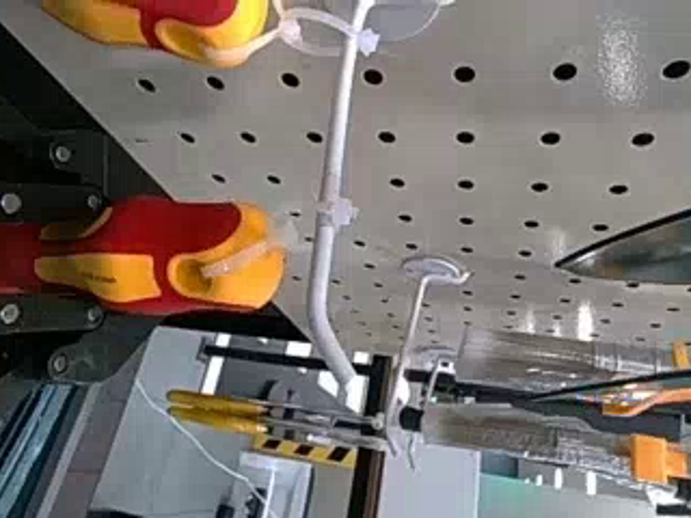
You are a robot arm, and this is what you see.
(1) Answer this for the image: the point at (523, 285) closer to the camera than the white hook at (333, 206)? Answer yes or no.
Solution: No
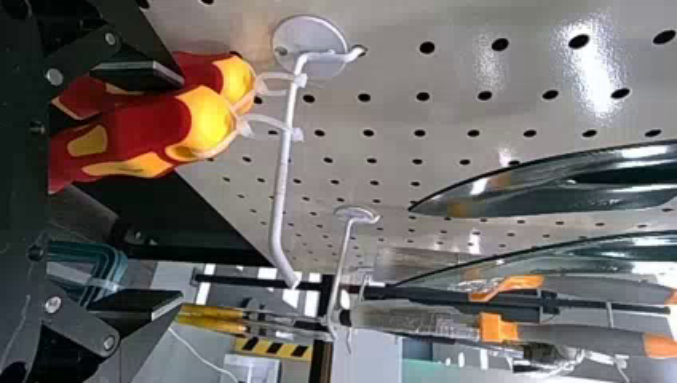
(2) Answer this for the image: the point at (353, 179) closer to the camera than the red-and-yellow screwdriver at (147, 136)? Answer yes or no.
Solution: No
